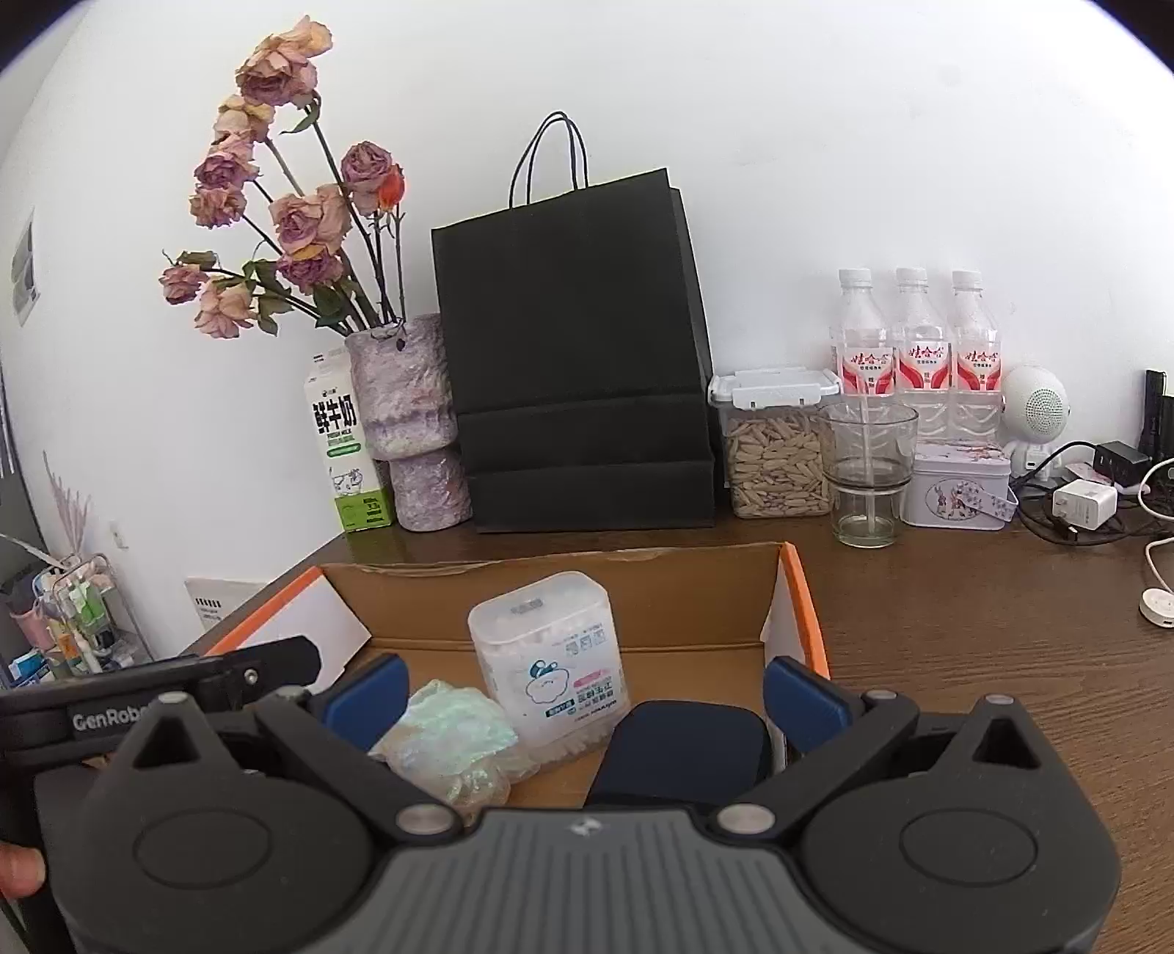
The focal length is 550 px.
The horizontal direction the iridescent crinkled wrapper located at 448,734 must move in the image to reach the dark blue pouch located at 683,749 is right.
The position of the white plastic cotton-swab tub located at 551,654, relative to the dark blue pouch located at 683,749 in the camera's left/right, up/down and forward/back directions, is 2.2 inches to the left, 1.5 inches up and 0.7 inches forward.
